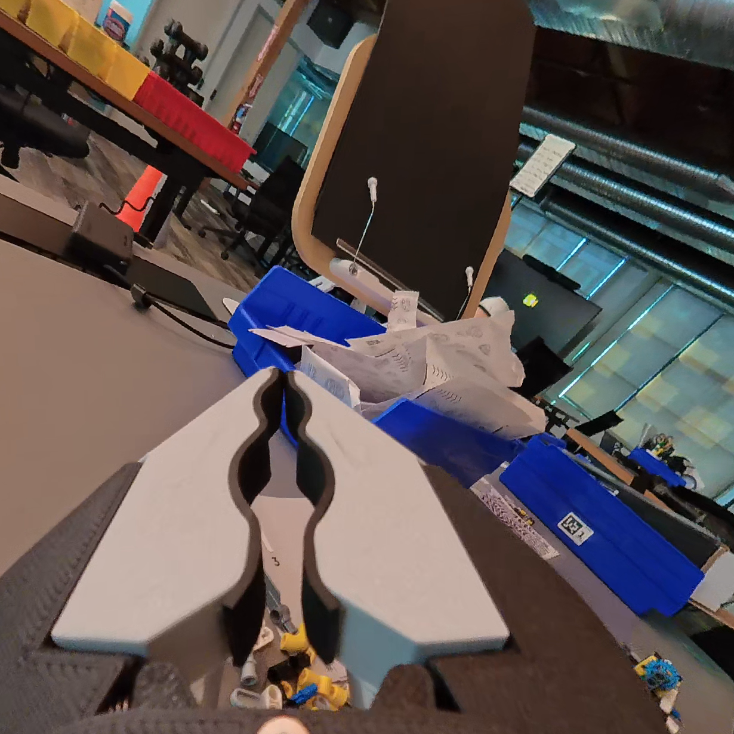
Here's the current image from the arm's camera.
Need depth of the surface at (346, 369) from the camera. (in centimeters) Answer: The surface at (346, 369) sits about 45.9 cm away.
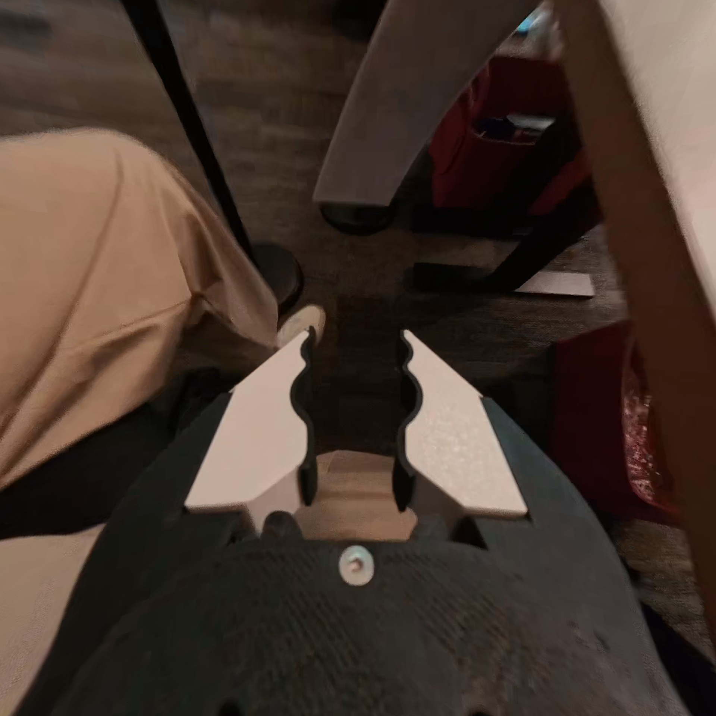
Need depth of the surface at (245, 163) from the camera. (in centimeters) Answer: The surface at (245, 163) sits about 96.5 cm away.
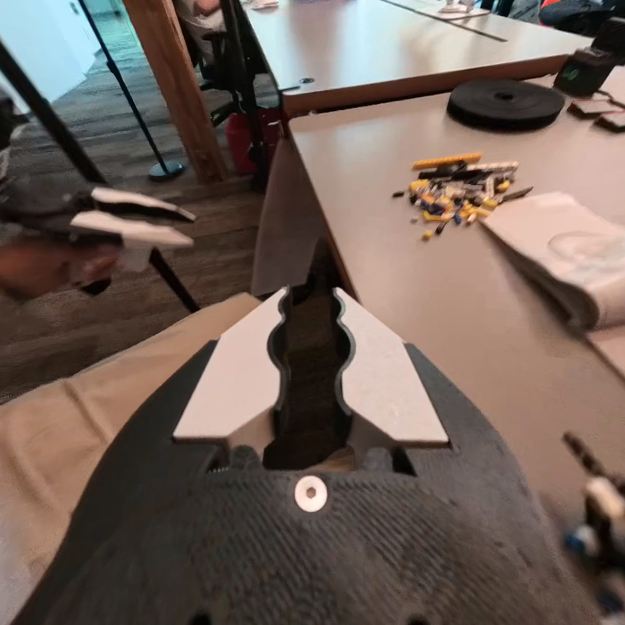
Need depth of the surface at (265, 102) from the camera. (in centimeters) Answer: The surface at (265, 102) sits about 245.9 cm away.
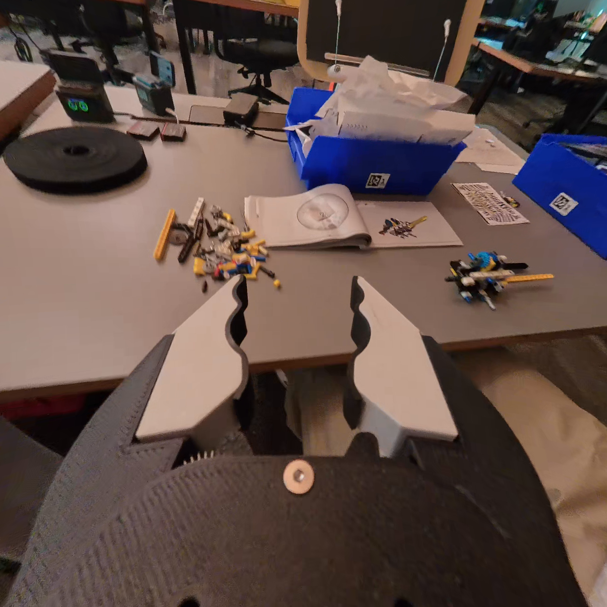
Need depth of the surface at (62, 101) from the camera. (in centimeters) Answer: The surface at (62, 101) sits about 48.6 cm away.
